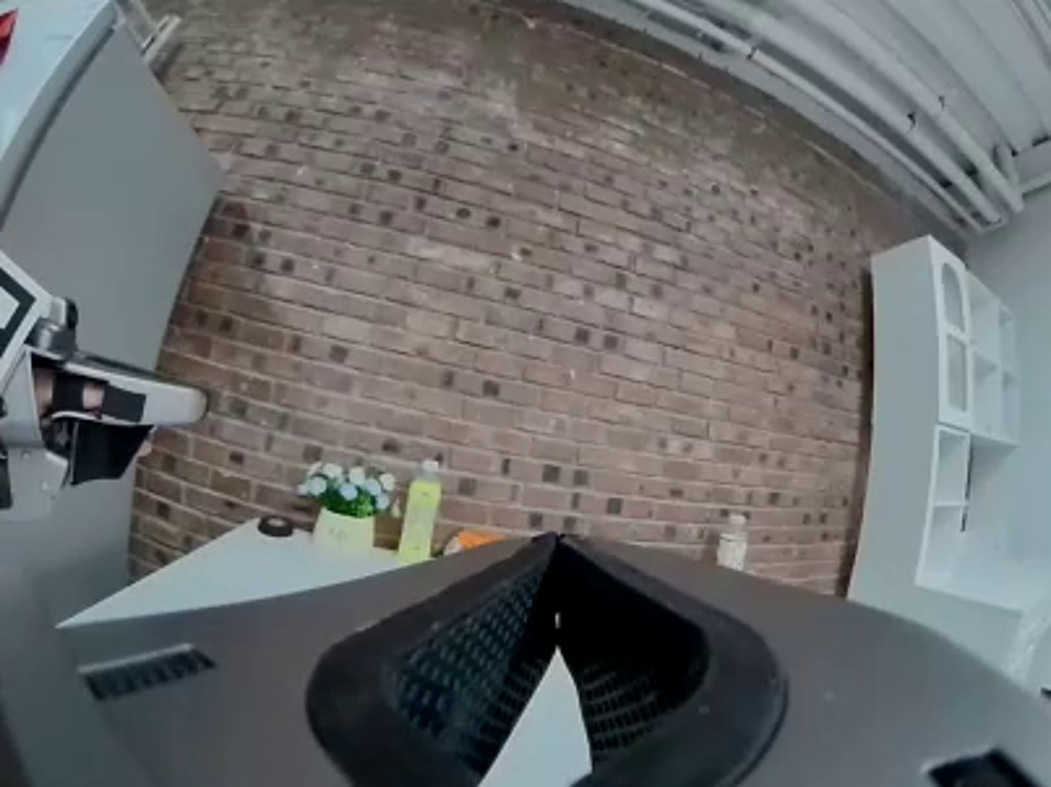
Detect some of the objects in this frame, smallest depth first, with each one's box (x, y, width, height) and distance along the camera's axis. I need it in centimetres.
potted flower plant: [300, 461, 99, 89]; 69.5 cm
yellow-green bottle: [396, 461, 47, 102]; 75.2 cm
white bottle: [717, 513, 31, 58]; 92.3 cm

